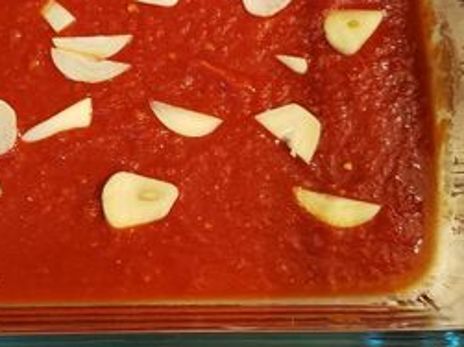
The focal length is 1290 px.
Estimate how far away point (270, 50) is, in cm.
58.3
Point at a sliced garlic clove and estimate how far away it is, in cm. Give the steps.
Location: (335, 209)
Edge pixels: (293, 194), (376, 215)
Span in pixels = sqrt((376 - 293)^2 + (215 - 194)^2) = 86 px
Real span ≈ 3.7 cm
Depth = focal length * real span / span in pixels = 1290 * 3.7 / 86 = 55.5 cm
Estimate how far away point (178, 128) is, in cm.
56.9
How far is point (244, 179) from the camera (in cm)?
56.3
